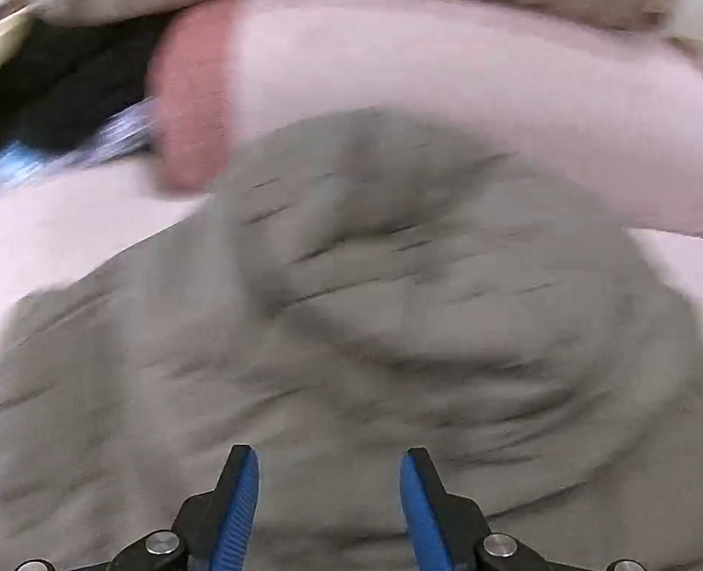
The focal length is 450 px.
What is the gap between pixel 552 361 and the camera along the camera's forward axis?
15.6 centimetres

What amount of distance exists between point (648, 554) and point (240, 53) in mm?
519

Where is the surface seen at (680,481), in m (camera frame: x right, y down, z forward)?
(0.195, 0.105, 0.191)

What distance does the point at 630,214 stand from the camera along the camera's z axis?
48.2 cm

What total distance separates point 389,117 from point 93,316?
22.8 centimetres

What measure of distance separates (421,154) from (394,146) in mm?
15

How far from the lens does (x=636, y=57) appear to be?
0.415m

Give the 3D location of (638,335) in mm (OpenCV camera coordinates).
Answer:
(130, 18, 172)

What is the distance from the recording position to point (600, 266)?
0.204m

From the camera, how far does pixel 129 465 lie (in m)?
0.186

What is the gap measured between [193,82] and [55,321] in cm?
29.6

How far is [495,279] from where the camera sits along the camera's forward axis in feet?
0.600

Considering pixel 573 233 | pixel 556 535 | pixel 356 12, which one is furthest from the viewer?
pixel 356 12

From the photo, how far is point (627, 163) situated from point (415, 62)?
27.3cm

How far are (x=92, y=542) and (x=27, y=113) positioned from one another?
0.537 metres

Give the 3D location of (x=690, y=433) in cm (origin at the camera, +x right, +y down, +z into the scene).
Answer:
(21.5, 8.4, 21.0)

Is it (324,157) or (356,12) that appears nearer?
(324,157)

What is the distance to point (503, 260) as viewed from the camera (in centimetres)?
19.4

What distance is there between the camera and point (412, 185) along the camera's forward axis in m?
0.221

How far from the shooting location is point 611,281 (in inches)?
7.71

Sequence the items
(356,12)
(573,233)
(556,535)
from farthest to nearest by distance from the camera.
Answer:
(356,12) → (573,233) → (556,535)

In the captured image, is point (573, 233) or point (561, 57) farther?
point (561, 57)
